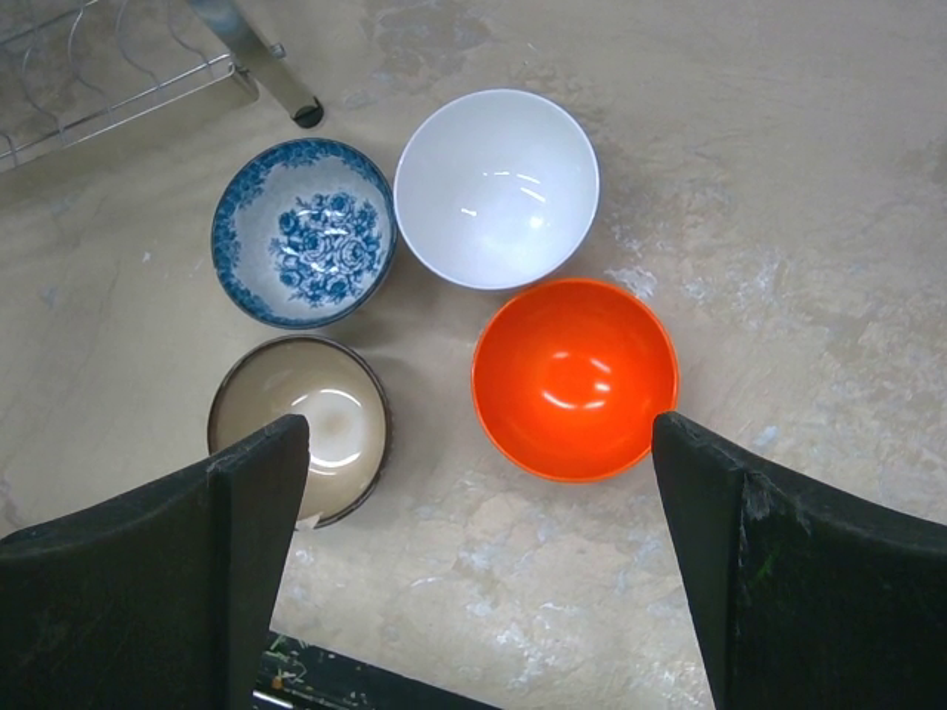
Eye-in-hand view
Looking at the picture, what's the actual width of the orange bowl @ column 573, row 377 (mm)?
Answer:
112 mm.
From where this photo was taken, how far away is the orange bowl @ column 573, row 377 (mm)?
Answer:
356 mm.
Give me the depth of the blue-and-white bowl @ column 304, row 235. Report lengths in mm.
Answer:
397 mm.
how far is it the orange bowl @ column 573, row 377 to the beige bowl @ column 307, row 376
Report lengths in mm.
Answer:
168 mm.
